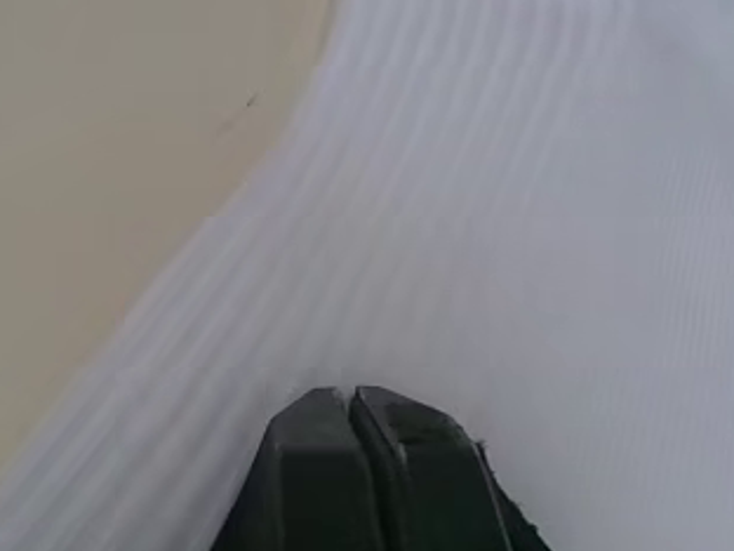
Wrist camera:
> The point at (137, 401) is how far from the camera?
0.092 metres
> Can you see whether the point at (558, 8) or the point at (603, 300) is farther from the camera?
The point at (558, 8)
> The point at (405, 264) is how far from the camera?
0.115 metres
